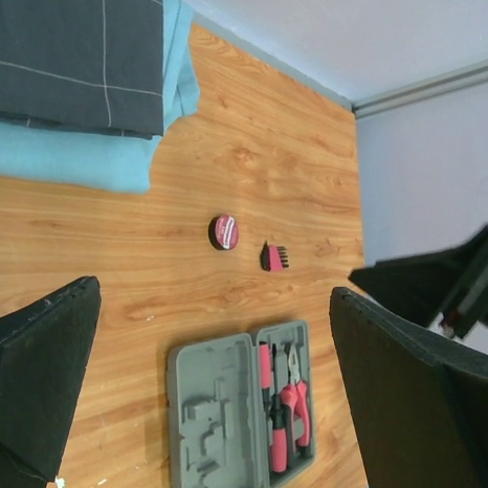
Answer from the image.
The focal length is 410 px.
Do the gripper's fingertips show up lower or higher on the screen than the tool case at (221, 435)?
Higher
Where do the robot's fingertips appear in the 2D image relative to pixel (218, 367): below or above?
Above
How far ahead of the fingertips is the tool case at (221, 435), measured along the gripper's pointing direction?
Approximately 44 millimeters
